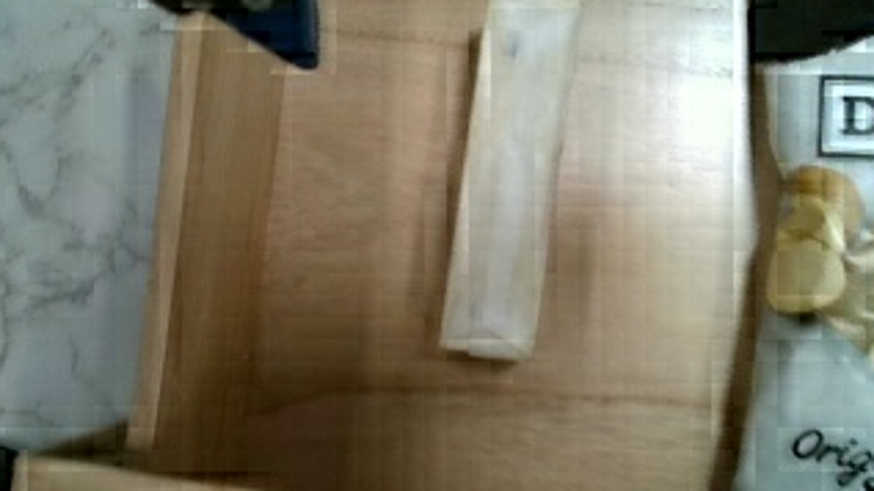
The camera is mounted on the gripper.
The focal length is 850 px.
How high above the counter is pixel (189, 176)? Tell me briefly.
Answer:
It's 4.5in up.
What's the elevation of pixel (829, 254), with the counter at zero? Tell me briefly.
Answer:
It's 2.7in up.
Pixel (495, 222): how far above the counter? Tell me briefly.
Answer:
It's 2.5in up.
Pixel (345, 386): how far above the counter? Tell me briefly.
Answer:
It's 1.3in up.
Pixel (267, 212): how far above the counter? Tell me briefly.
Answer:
It's 1.4in up.
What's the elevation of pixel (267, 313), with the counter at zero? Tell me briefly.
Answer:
It's 1.3in up.
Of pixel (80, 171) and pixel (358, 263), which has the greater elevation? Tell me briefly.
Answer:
Pixel (358, 263) is higher.
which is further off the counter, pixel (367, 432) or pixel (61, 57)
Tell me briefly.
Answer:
Pixel (367, 432) is higher.
